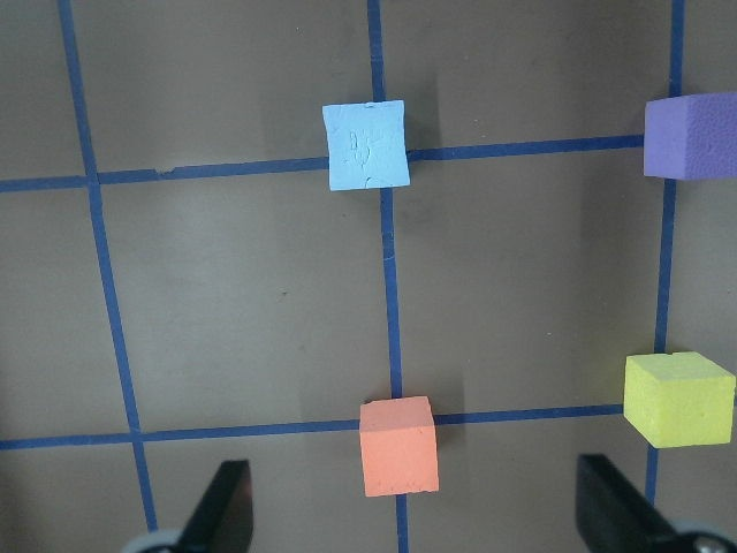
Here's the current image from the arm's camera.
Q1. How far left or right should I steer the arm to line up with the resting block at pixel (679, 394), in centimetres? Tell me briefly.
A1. From here, 23.1 cm to the right.

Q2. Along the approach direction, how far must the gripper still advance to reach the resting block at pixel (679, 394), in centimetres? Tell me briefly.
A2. 25.6 cm more.

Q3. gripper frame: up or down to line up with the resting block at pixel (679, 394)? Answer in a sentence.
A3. Go down.

